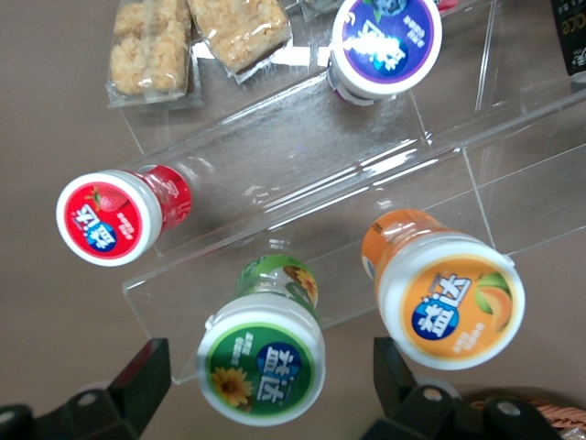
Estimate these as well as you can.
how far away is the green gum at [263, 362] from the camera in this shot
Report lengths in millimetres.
Approx. 143 mm
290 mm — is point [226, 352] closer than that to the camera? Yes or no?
Yes
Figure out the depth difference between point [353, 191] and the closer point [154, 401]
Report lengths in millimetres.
Approx. 90 mm
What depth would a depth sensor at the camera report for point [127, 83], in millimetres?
Approx. 296 mm
